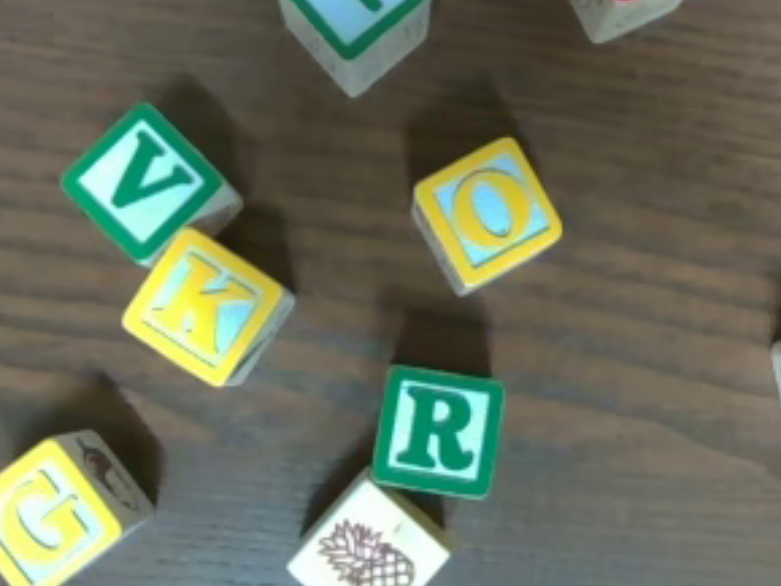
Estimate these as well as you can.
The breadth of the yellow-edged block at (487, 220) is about 0.03 metres.
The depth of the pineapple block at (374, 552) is 0.22 metres.
